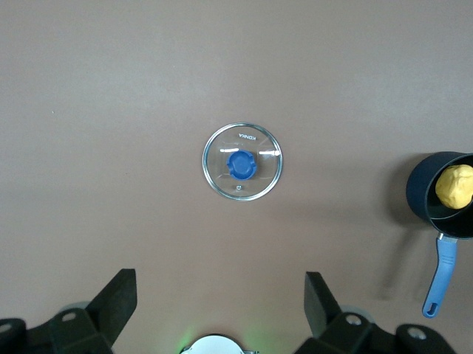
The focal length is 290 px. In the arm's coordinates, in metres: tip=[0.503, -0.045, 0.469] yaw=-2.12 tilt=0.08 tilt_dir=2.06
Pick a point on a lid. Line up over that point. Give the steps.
Lid: pixel (242, 160)
Where the gripper would land: (242, 178)
Gap right in the picture: about 0.000 m
Gap up in the picture: about 0.036 m
Picture right, in the arm's axes = (cos(yaw), sin(yaw)) = (cos(-2.12), sin(-2.12)) = (-0.522, -0.853)
Picture up, in the arm's axes = (-sin(yaw), cos(yaw)) = (0.853, -0.522)
Move = gap right * picture right + gap up * picture up = 0.000 * (-0.522, -0.853) + 0.036 * (0.853, -0.522) = (0.031, -0.019) m
Goal = tip + move = (0.503, -0.045) + (0.031, -0.019) = (0.534, -0.064) m
Distance to move = sqrt(0.031^2 + (-0.019)^2) = 0.036 m
Lined up before the move (within 0.02 m)? 0.036 >= 0.02, so no
